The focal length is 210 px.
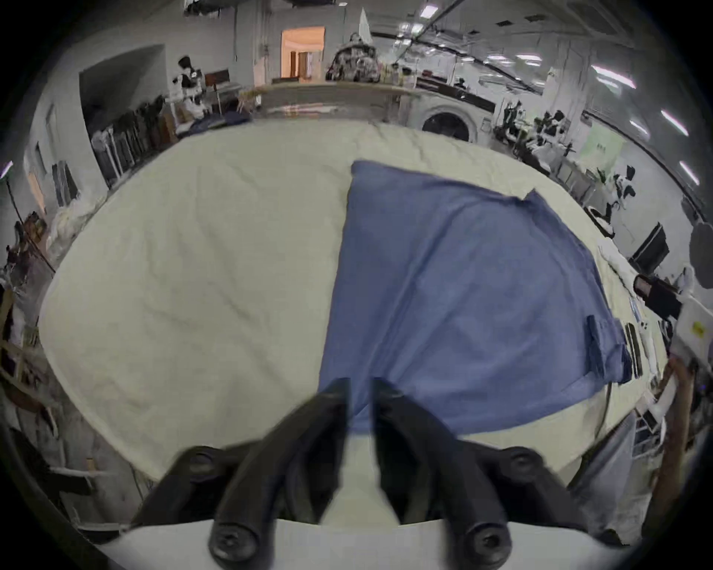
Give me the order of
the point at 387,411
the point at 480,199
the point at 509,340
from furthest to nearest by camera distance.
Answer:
the point at 480,199 > the point at 509,340 > the point at 387,411

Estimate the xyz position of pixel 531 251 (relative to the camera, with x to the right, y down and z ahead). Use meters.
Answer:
(0.321, -0.062, 0.300)

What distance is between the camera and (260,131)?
0.471 metres

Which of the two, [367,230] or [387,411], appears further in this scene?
[367,230]

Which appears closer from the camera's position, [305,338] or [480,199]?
[305,338]

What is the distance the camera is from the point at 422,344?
0.191 m

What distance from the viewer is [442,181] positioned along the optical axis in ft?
1.232

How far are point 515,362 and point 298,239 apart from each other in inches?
11.44

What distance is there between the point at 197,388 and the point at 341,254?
0.663ft

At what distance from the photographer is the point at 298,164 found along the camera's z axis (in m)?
0.342

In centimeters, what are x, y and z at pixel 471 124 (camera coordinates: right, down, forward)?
(78.1, -110.3, 102.6)

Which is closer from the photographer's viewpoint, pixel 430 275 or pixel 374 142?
pixel 430 275

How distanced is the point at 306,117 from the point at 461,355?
0.882 meters

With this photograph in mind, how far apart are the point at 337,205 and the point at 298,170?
0.129 metres

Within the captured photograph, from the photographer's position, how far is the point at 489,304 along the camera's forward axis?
225 mm

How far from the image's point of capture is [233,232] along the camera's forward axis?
232 millimetres

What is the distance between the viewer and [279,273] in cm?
21.0

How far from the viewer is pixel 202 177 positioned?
30.0 centimetres

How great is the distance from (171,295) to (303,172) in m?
0.283

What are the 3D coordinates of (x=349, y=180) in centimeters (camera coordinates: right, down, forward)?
(-1.2, -17.5, 32.5)

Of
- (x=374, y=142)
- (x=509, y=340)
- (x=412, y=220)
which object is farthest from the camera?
(x=374, y=142)

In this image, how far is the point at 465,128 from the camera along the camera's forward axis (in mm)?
1072

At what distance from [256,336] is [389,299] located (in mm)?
133
